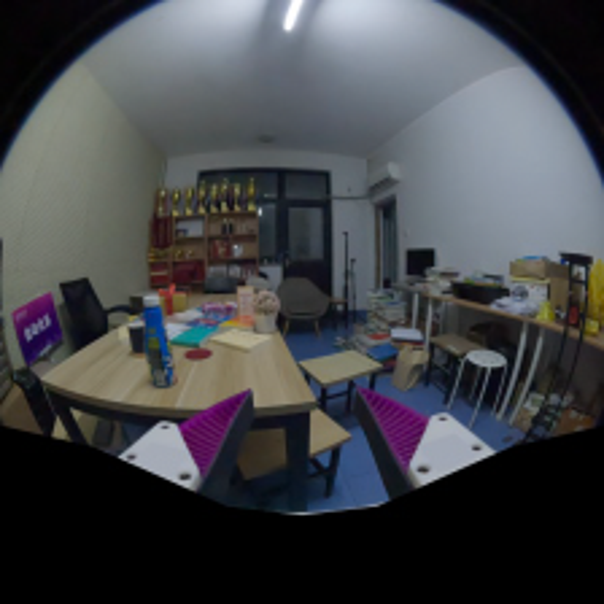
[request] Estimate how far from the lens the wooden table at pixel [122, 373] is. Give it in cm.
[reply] 49.1 cm.
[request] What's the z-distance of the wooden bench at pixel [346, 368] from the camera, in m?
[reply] 1.273 m.
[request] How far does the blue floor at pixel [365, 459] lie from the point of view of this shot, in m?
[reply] 1.069 m.
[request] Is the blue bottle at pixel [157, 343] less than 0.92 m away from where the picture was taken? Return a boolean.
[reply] True
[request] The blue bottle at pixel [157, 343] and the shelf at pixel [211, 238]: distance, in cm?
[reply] 327.3 cm.
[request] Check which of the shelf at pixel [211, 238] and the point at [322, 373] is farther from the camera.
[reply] The shelf at pixel [211, 238].
